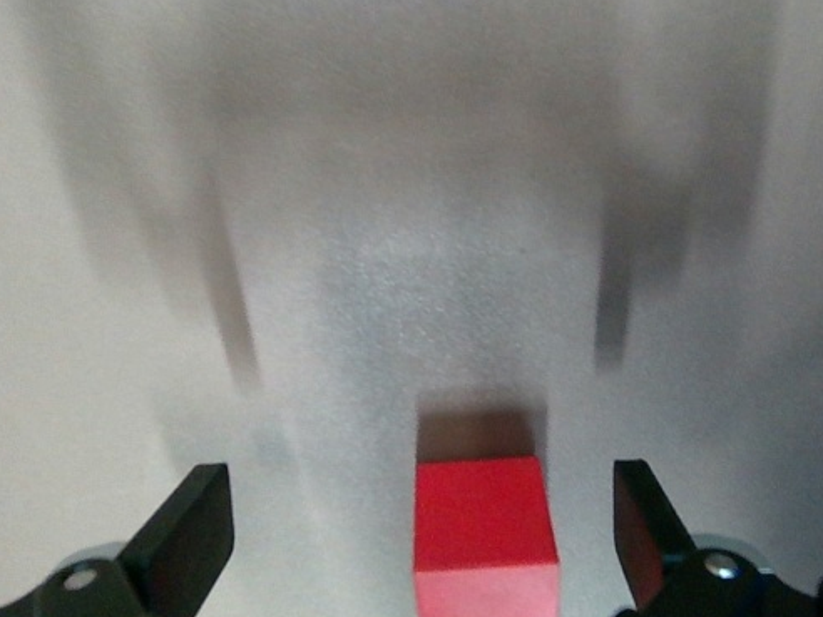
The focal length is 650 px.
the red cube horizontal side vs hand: Right
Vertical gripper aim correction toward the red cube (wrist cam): Down
